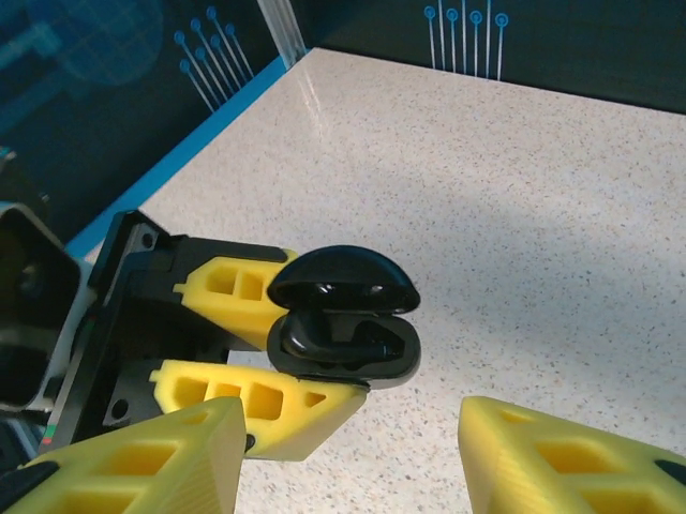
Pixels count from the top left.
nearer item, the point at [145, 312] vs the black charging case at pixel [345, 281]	black charging case at pixel [345, 281]
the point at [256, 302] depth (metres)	0.141
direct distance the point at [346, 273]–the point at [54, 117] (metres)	0.668
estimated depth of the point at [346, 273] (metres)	0.123
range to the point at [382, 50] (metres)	0.717
